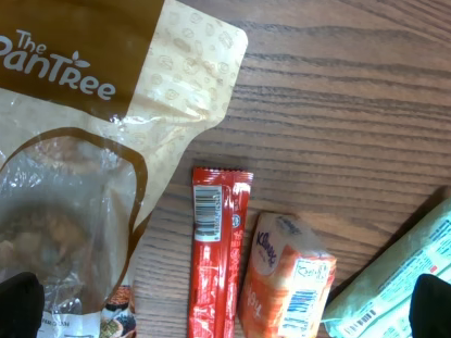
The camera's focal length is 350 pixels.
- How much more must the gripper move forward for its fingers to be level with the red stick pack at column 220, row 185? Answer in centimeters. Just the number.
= 10.1
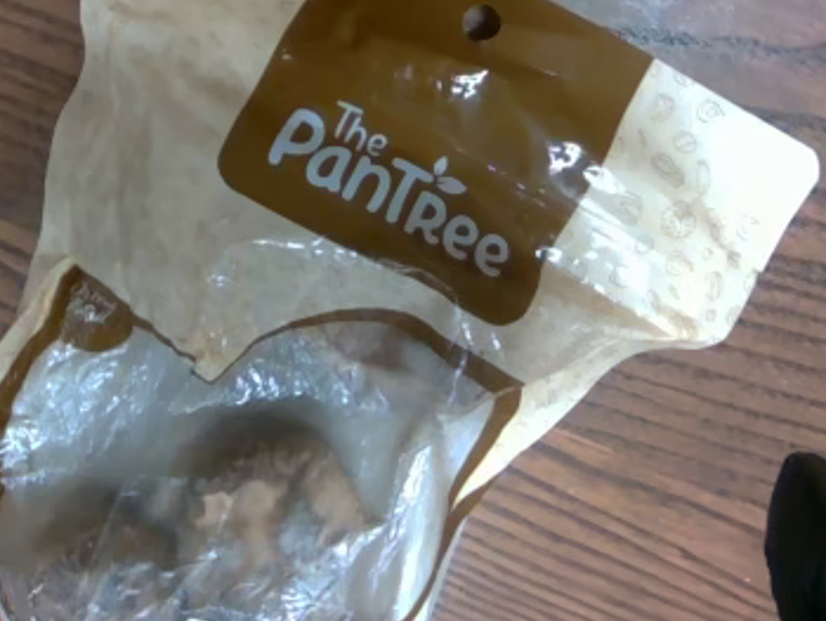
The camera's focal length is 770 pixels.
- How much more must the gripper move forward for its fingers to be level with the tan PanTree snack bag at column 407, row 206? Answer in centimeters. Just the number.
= 6.9
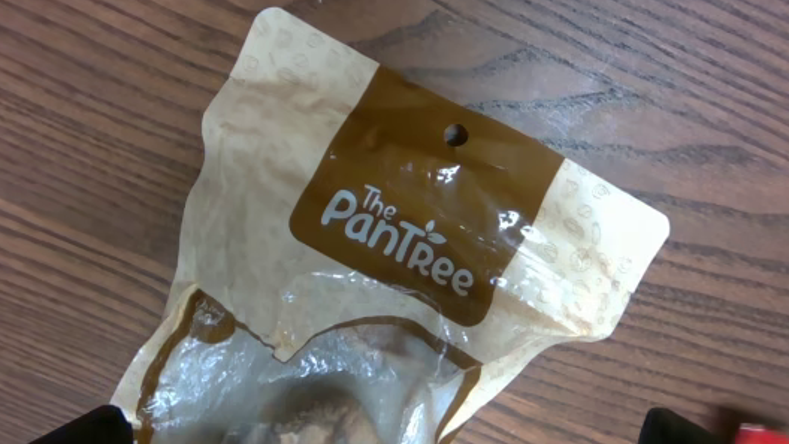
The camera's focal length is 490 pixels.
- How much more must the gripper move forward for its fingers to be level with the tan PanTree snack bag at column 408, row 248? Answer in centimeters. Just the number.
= 7.0
